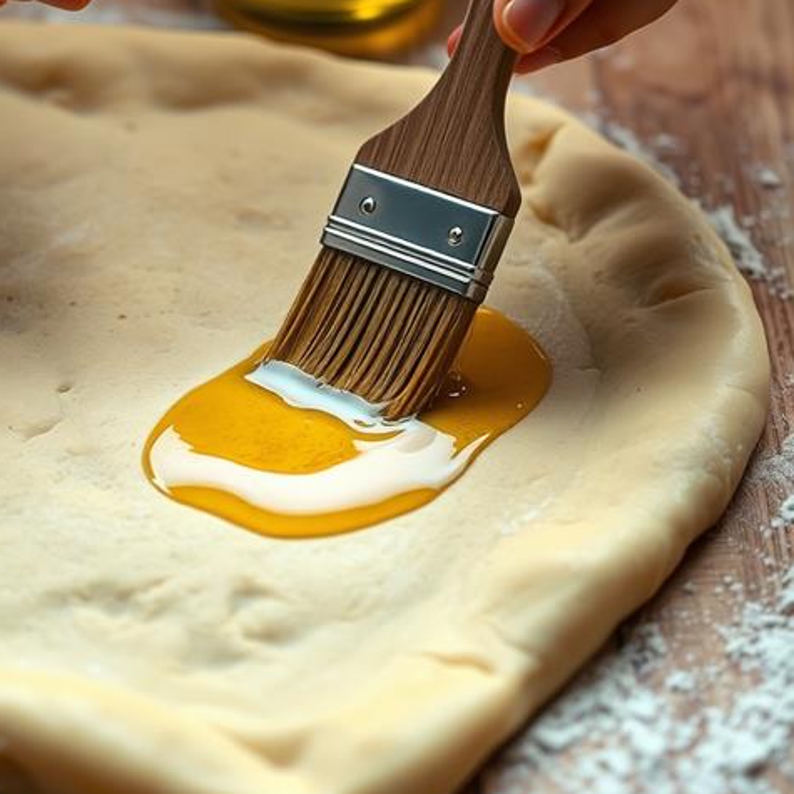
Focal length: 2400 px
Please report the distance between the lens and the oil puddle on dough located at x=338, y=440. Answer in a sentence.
It's about 21.9 inches away.
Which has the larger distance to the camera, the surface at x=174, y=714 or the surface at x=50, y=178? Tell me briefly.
the surface at x=50, y=178
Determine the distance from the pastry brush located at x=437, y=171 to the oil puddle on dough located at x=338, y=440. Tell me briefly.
~2.6 inches
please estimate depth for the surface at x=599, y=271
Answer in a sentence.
It's roughly 23.9 inches from the lens.
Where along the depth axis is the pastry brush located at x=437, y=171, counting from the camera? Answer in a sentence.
That's 22.1 inches.
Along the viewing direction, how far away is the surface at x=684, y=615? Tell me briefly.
About 21.2 inches.
